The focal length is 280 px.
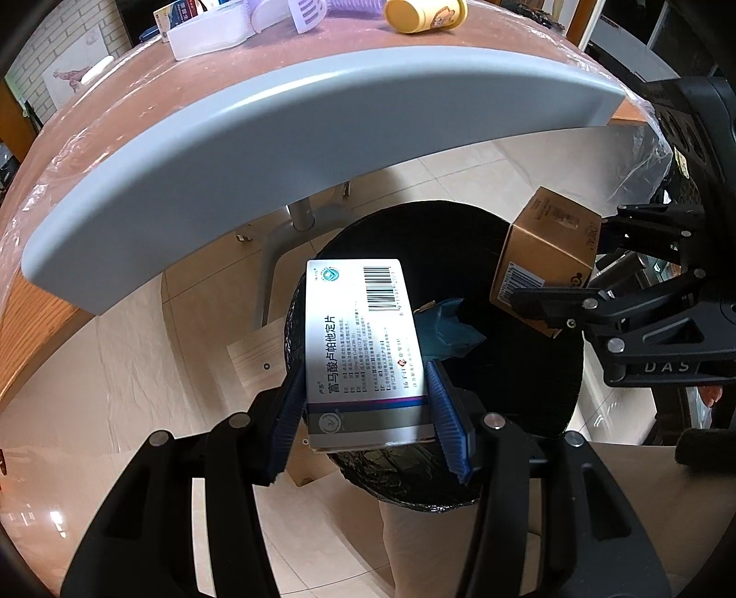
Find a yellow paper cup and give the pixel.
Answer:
[424, 16]

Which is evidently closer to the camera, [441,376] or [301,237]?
[441,376]

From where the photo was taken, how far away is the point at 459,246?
0.808ft

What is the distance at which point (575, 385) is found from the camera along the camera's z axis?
17.2 cm

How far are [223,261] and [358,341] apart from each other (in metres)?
0.970

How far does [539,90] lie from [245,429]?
154mm

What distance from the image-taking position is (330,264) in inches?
5.57

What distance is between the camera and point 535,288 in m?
0.124

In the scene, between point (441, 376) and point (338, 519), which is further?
point (338, 519)

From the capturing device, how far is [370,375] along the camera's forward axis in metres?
0.111

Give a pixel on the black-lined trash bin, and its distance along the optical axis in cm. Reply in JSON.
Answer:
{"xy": [530, 396], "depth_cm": 21.3}

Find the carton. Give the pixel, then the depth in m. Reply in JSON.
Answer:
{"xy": [543, 256], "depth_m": 0.111}

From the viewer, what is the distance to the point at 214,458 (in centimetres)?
5.8

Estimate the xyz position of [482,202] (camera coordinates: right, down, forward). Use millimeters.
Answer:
(480, -406, 1043)

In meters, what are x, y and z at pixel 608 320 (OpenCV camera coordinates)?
(0.096, 0.008, 0.081)

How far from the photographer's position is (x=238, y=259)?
0.930 m

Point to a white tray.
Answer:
(208, 34)

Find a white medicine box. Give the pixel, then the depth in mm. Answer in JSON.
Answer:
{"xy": [364, 349], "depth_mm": 117}

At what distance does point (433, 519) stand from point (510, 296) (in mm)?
335

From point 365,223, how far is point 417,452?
0.208m

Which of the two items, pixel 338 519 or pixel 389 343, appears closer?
pixel 389 343

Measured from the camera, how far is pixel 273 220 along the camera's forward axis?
3.152 feet
